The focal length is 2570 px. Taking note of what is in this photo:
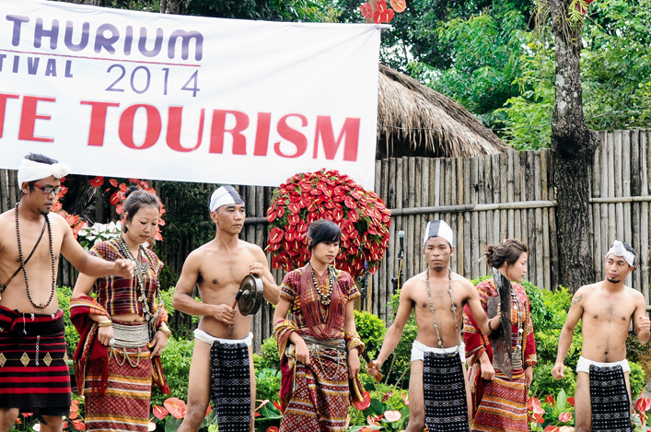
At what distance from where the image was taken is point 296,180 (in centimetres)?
2162

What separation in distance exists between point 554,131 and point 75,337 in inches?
292

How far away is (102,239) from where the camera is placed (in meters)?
22.8

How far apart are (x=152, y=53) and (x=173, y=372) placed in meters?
4.04

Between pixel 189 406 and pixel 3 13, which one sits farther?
pixel 3 13

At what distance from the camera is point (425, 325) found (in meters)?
15.5

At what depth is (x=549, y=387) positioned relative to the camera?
842 inches

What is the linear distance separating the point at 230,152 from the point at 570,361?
359 cm

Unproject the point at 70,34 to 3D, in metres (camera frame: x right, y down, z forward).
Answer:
(-2.23, -1.58, 22.43)

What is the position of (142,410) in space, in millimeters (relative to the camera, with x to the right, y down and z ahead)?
(-948, 1005, 13261)

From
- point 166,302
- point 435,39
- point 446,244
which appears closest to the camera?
point 446,244

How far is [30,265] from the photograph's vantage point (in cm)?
1193

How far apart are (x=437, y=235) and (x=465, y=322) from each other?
2.71ft

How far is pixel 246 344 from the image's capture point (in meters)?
14.2

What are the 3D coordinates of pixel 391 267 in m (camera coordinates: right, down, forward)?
(0.65, 0.51, 25.18)

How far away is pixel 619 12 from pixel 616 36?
3.13 feet

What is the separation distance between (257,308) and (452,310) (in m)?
1.89

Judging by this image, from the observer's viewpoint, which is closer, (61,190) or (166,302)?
(61,190)

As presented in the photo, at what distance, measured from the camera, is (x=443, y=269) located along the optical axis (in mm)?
15710

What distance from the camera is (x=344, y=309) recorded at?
592 inches

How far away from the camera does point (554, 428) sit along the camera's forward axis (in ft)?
64.6

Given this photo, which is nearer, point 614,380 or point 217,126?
point 614,380

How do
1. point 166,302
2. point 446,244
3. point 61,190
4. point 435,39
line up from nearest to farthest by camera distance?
point 61,190
point 446,244
point 166,302
point 435,39
